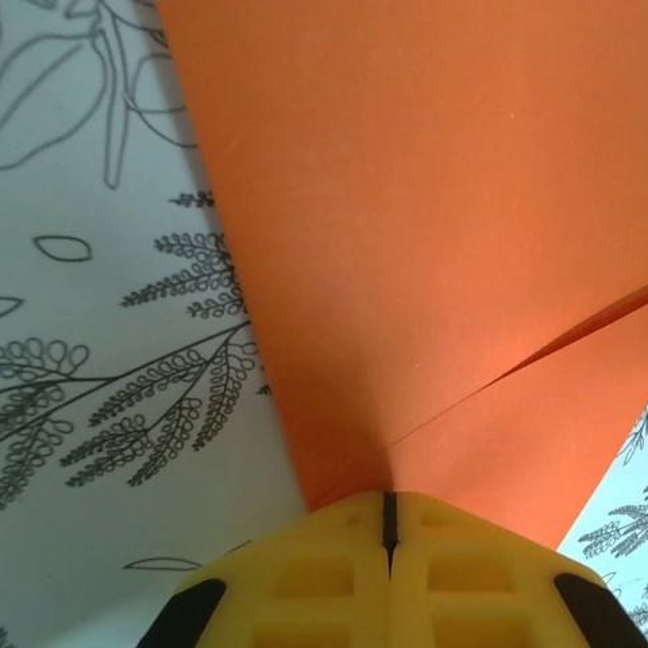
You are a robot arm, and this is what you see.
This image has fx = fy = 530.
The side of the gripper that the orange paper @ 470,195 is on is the right.
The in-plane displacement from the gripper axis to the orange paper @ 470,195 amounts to 12 mm to the right and 55 mm up.
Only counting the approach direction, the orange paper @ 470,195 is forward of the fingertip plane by 11 mm.
